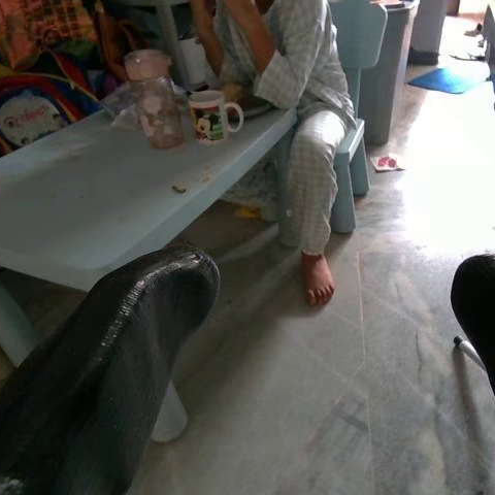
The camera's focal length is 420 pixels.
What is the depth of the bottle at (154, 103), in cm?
83.2
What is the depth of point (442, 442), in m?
0.880
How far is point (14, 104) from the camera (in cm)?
111.4
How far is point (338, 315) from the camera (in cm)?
116.2
